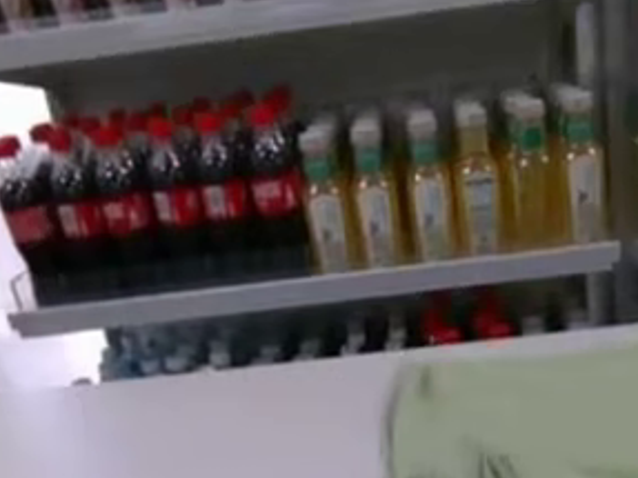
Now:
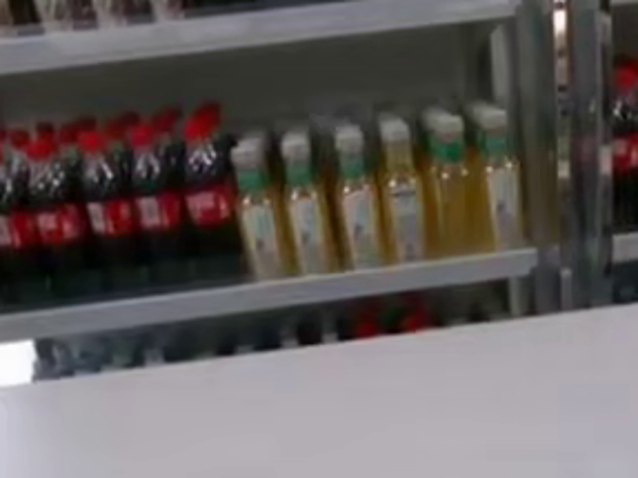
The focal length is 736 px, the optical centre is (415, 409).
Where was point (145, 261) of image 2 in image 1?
[210, 251]
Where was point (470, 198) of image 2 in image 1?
[549, 187]
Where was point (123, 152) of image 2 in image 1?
[191, 139]
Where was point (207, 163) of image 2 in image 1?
[274, 150]
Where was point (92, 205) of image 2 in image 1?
[158, 194]
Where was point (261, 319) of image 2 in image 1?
[328, 312]
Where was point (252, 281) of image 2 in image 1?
[318, 273]
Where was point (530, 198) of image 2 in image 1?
[613, 188]
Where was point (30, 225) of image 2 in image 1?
[97, 214]
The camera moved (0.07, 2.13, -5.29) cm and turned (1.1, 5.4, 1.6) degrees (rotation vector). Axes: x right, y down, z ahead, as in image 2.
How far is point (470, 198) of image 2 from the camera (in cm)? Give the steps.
In image 1: (549, 187)
Lens distortion: small
With the camera's turn undone = (549, 187) rotated by (-1.1, -5.4, -1.6) degrees = (472, 202)
Disparity in y = 202 - 198 = 4 px, too small to triangulate
Depth by eye ~ 109.6 cm
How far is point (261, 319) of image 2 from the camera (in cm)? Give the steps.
In image 1: (328, 312)
Lens distortion: small
With the camera's turn undone = (328, 312) rotated by (-1.1, -5.4, -1.6) degrees = (254, 328)
Disparity in y = 328 - 319 = 9 px, too small to triangulate
Depth by eye ~ 135.0 cm
